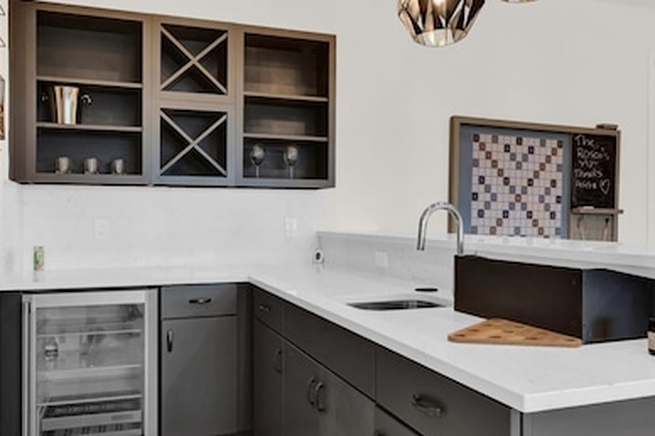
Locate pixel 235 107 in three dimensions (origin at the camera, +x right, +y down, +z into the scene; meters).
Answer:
(-0.52, -0.62, 3.33)

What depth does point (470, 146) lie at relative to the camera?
4267mm

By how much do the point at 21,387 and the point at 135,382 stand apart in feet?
1.68

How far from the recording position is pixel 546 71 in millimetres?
4547

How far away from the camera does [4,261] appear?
108 inches

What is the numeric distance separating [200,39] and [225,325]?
1.67 metres

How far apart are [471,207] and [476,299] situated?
91.1 inches

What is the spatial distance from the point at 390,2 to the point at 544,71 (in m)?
1.35

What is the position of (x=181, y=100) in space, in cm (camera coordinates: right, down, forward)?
(-80, -64, 321)

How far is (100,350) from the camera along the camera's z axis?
9.21 ft

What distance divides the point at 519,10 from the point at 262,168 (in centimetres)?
231

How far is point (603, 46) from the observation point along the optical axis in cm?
474

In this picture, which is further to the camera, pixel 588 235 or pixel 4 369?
pixel 588 235

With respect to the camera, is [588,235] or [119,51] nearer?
[119,51]

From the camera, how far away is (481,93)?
4.33 meters

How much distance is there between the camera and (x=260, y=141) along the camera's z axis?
3639 mm

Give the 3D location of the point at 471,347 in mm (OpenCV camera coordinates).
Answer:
(357, 321, 1491)

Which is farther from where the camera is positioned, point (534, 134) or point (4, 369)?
point (534, 134)

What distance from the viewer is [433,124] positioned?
13.7 ft

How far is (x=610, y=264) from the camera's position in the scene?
5.78 ft

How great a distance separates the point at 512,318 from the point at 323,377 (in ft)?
2.17

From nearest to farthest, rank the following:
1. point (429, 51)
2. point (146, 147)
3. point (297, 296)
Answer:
point (297, 296), point (146, 147), point (429, 51)

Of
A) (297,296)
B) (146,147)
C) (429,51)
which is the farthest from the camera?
(429,51)
